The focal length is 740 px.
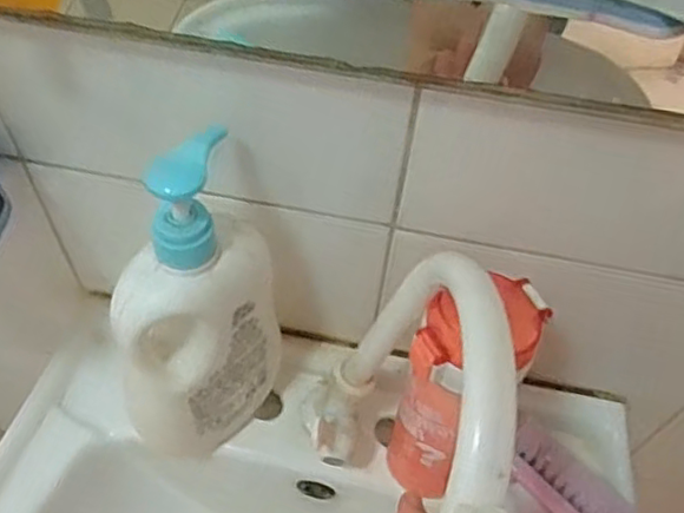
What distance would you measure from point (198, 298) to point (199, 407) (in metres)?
0.100

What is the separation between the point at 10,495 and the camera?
20.71 inches

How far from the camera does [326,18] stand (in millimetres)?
811

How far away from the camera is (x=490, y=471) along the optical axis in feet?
0.930

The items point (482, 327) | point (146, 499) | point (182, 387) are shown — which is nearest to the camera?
point (482, 327)

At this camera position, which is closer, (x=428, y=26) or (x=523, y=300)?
(x=523, y=300)

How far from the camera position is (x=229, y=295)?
435mm

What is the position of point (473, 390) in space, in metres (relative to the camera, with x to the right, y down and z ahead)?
(0.052, 0.053, 0.293)

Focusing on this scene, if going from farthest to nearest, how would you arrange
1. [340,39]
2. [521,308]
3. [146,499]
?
[340,39], [146,499], [521,308]

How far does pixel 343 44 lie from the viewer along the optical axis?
0.816 meters

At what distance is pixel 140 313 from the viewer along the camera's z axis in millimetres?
414

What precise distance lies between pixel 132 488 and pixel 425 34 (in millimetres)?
427

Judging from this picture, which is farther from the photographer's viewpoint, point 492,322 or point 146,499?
point 146,499

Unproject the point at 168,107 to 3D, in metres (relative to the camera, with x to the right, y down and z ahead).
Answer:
(-0.108, -0.092, 0.453)

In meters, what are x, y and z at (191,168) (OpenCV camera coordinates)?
(-0.078, -0.046, 0.379)

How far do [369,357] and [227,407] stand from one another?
0.388 feet

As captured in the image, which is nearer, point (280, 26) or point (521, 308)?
point (521, 308)

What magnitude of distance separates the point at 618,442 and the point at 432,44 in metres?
0.343

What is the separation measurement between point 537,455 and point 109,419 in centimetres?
33.4

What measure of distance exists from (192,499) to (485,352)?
14.94 inches

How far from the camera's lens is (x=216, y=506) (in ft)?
1.957

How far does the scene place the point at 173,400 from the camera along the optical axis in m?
0.469

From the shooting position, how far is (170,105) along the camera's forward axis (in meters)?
0.451
